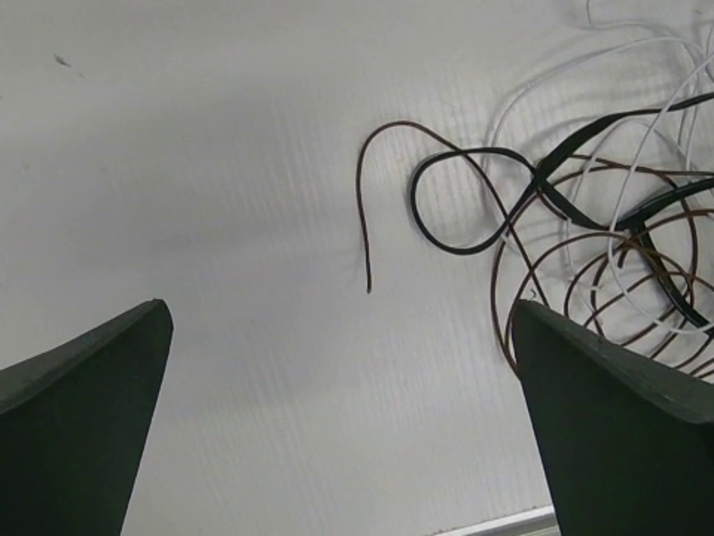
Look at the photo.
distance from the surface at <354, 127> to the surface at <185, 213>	8.8 centimeters
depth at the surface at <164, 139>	26.2 centimeters
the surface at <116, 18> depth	25.2 centimeters
